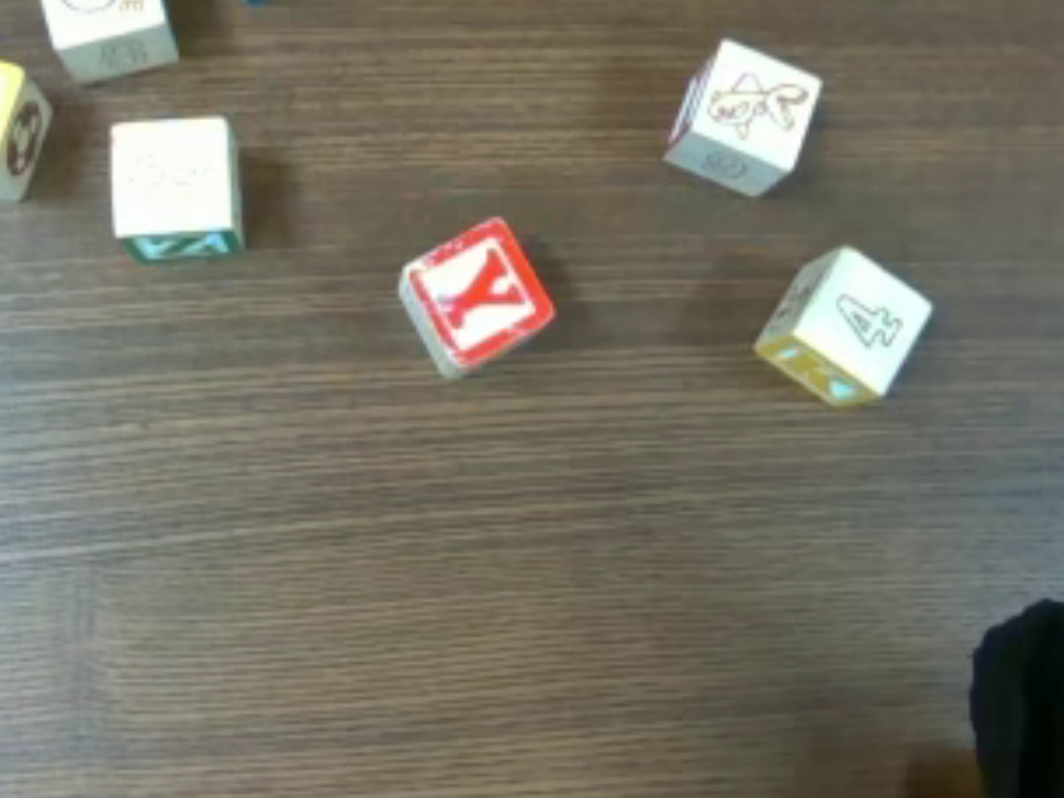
Prompt: Is the red-marked cube at column 470, row 288's width bigger than 80 millimetres? Answer yes or no.
Response: no

Prompt: Give me the range from the camera to the red-marked cube at column 470, row 288. Roughly is fine. Reply in plain English.
Response: The camera is 291 millimetres from the red-marked cube at column 470, row 288.

